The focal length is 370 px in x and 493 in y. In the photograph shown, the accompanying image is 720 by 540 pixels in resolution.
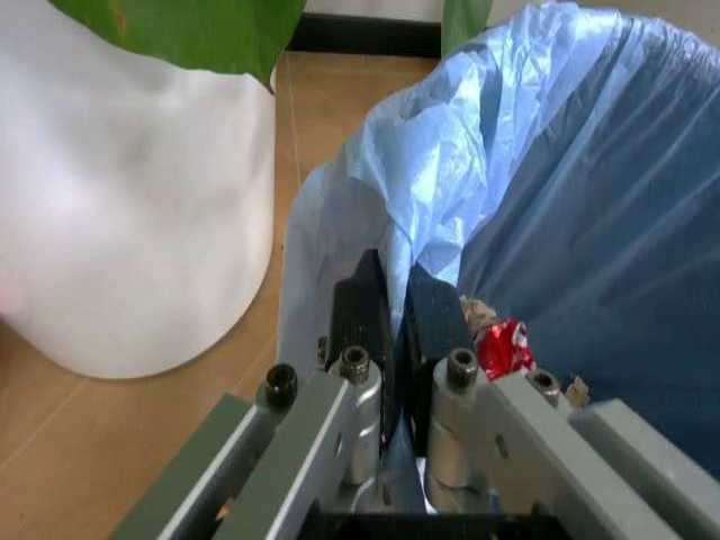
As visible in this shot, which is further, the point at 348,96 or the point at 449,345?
the point at 348,96

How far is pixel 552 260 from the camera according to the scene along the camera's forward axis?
0.754 feet

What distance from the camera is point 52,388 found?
0.408 m

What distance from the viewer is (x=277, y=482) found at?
0.203 ft

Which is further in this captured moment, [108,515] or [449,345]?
[108,515]

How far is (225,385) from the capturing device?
438 mm

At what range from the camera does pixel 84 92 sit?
20.8cm

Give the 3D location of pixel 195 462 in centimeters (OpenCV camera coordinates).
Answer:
(-3.1, 2.7, 6.9)

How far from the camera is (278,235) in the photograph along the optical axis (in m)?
0.542

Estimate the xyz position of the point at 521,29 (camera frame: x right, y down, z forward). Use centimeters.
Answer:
(5.9, -6.5, 13.0)

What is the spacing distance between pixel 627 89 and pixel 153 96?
0.862 ft

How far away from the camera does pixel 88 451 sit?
0.388m

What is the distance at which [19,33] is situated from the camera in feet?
0.584

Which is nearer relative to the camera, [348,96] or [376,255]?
[376,255]

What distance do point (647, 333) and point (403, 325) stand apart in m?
0.199

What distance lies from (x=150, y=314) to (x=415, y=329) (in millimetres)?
340

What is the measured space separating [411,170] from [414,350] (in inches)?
1.49
